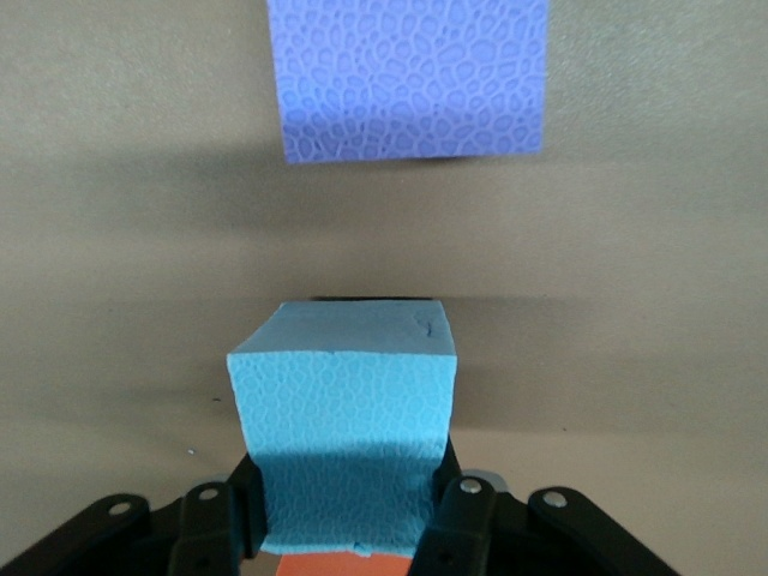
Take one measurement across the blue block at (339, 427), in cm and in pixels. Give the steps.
Actual size ≈ 5.6 cm
Opposite edges: (243, 427), (448, 427)
Size in the image = 448 - 243 = 205 px
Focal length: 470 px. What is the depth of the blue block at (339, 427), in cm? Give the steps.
Distance from the camera = focal length × actual size / size in the image = 470 × 5.6 / 205 = 12.8 cm
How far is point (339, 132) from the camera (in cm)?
11.9
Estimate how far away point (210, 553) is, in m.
0.089
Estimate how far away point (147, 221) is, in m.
0.188
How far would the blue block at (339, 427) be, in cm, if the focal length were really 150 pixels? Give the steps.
Distance from the camera = focal length × actual size / size in the image = 150 × 5.6 / 205 = 4.1 cm
